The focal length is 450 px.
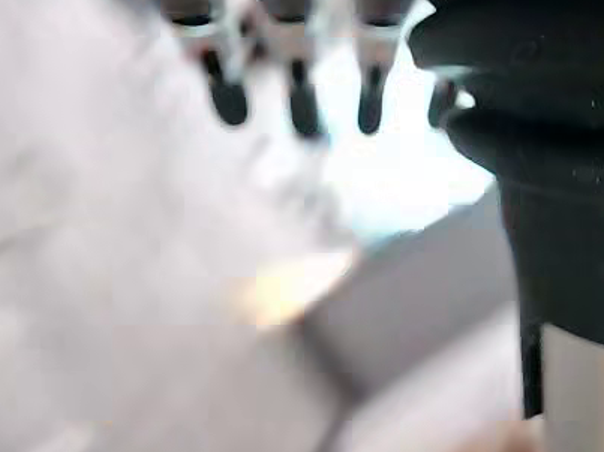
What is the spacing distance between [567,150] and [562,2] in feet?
0.058

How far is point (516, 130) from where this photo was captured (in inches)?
2.51

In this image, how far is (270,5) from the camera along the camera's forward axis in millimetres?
120

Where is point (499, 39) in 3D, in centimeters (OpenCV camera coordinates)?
(2.5, -2.4, 5.7)

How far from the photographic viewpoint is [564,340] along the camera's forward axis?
70mm

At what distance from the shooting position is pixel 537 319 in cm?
7.5

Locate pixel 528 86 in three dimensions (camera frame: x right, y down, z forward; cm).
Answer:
(3.0, -1.8, 5.8)

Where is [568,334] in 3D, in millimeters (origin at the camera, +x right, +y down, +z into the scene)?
(41, 17, 69)

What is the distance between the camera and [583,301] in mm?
65

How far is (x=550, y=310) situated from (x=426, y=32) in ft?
0.158

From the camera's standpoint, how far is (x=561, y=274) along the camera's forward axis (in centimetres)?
6.6

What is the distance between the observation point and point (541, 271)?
0.228 ft

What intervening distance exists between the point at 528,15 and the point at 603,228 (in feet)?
0.094

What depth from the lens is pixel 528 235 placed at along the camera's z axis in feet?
0.230

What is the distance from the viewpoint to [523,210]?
0.224 ft
